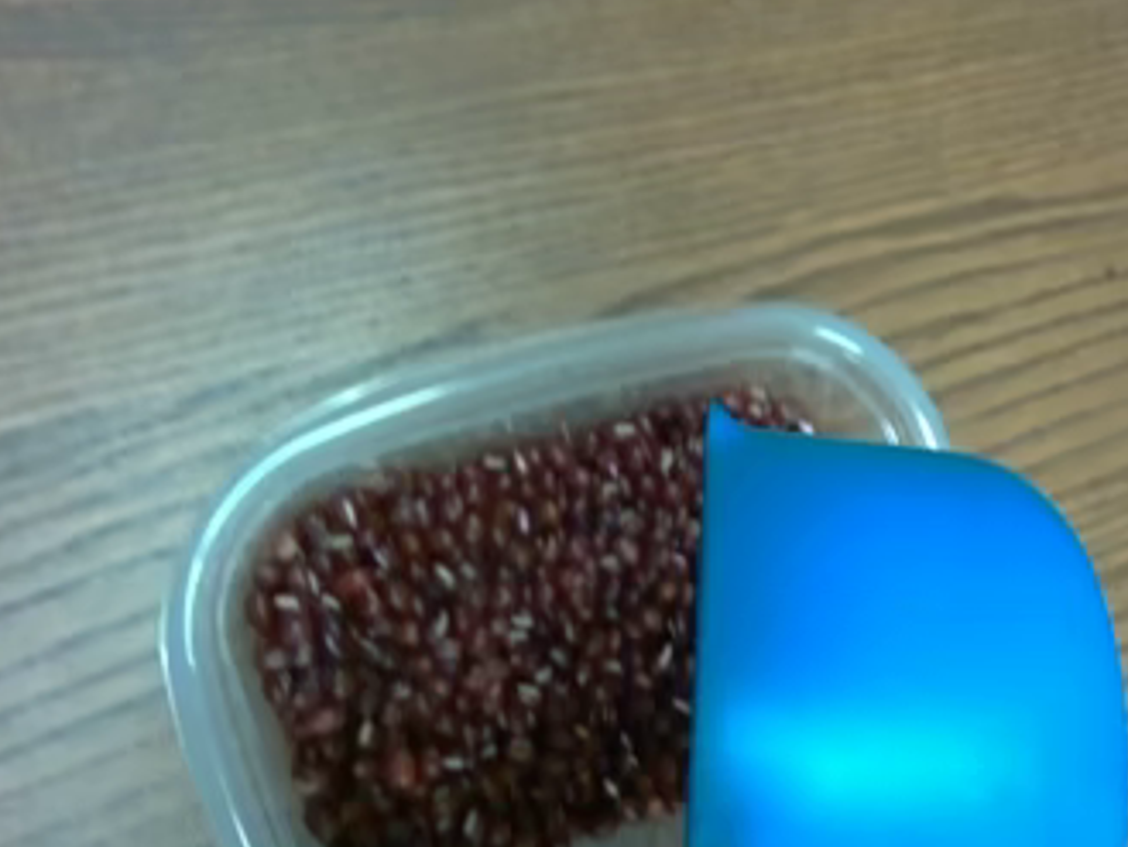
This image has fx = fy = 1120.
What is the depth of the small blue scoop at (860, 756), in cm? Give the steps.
True size ≈ 4.3 cm
Edge pixels: (695, 748), (1126, 769)
Apparent size = √((1126 − 695)² + (769 − 748)²) = 432 px
Distance = focal length × true size / apparent size = 1120 × 4.3 / 432 = 11.1 cm
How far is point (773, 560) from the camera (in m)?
0.114
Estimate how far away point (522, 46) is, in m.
0.289
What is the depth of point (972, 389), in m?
0.326
